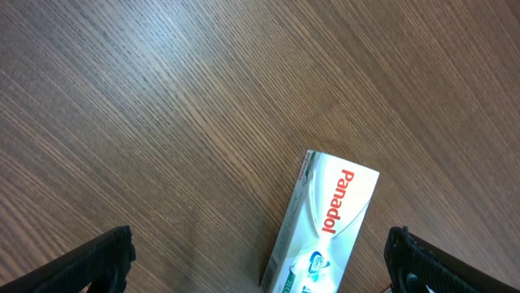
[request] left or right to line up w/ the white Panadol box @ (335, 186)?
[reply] Right.
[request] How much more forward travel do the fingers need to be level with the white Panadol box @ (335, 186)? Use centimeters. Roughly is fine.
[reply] About 9 cm along the axis.
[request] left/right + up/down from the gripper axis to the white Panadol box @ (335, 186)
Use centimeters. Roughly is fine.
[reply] Move 5 cm right and 4 cm down.
